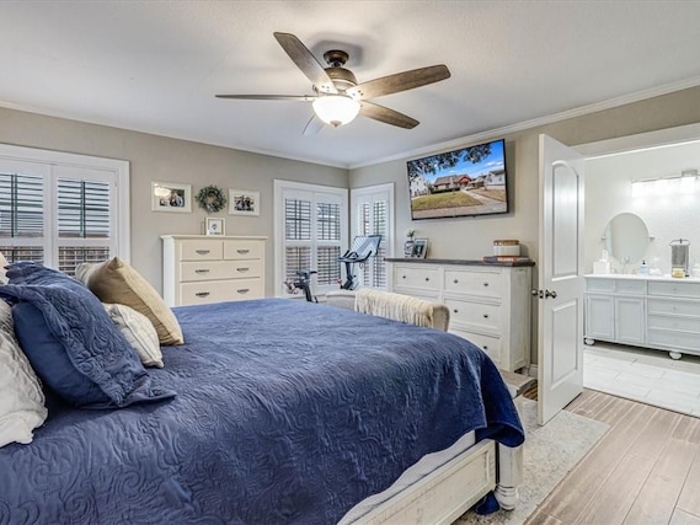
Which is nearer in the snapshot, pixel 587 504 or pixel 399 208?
pixel 587 504

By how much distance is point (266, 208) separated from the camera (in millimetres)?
4825

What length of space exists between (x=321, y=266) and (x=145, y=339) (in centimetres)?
407

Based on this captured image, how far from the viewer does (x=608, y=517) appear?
5.68 feet

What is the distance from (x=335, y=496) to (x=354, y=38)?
224 cm

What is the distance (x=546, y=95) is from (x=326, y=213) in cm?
317

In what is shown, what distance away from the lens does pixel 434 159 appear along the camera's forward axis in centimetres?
431

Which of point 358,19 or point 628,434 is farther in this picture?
point 628,434

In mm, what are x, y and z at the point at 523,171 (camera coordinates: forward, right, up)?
(3672, 1706, 893)

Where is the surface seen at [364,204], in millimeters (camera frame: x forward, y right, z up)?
(5437, 217, 824)

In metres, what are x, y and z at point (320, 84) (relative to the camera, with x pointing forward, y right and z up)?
(2.13, -0.16, 0.99)

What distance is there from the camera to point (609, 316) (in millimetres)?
4515

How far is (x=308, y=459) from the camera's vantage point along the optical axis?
1091 mm

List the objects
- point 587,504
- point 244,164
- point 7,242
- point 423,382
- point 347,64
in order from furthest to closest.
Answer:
point 244,164 → point 7,242 → point 347,64 → point 587,504 → point 423,382

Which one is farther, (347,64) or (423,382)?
(347,64)

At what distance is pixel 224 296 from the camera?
13.1 ft

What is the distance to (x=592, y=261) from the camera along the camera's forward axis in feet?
16.8

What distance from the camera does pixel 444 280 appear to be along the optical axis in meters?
3.93

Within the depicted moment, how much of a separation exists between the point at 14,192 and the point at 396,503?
3923 millimetres

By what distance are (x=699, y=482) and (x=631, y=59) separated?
8.21ft

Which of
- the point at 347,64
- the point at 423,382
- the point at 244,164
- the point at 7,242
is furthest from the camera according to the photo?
the point at 244,164

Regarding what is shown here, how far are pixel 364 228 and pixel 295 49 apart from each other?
3692mm

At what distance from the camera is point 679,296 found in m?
4.00
